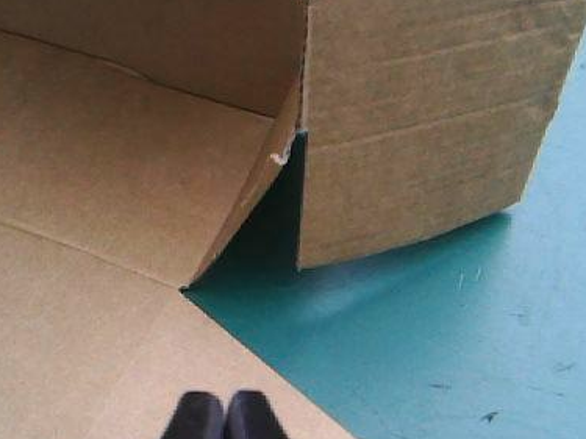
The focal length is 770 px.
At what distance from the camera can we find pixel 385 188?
27.0cm

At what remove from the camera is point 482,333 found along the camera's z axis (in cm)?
28.4

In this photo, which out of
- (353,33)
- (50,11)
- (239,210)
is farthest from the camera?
(50,11)

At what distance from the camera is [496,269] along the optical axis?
0.301 meters

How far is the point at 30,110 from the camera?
13.58 inches

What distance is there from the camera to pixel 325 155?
0.247 m

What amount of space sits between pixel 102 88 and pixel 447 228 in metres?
0.169

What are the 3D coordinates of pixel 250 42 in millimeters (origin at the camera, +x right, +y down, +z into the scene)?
(-18, -73, 322)

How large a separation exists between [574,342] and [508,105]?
8.7 cm

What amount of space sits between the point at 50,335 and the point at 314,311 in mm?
98

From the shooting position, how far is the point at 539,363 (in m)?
0.277

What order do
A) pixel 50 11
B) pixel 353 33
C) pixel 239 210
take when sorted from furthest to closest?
pixel 50 11
pixel 239 210
pixel 353 33

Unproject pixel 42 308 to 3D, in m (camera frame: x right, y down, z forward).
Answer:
(-0.094, 0.033, 0.282)

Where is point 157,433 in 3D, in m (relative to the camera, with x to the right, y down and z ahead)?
(-0.046, 0.072, 0.255)

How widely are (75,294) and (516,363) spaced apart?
0.161m

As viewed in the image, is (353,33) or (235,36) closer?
(353,33)

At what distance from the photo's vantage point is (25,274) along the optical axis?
291 millimetres

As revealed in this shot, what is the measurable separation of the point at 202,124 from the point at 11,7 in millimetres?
113

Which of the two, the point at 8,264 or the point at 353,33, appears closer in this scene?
the point at 353,33

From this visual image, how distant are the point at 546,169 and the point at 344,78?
5.43 inches

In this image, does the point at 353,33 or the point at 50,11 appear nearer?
the point at 353,33

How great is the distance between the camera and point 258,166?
0.295 metres

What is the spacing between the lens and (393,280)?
0.297 m
